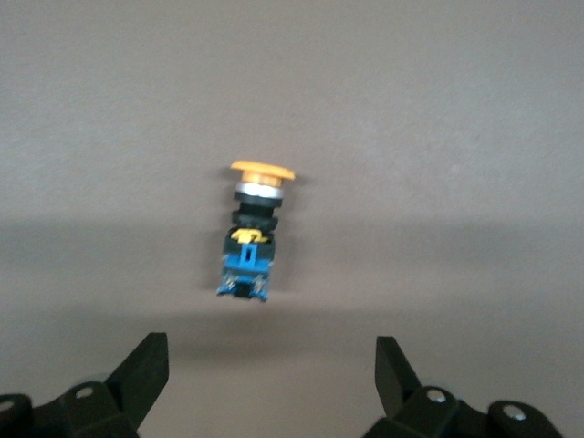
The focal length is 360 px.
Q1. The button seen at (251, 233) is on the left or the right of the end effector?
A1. Left.

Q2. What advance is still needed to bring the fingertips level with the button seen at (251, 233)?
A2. 0.036 m.

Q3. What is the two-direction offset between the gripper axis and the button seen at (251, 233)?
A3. 0.014 m to the left; 0.054 m up.

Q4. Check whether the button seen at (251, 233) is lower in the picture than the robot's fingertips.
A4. No.

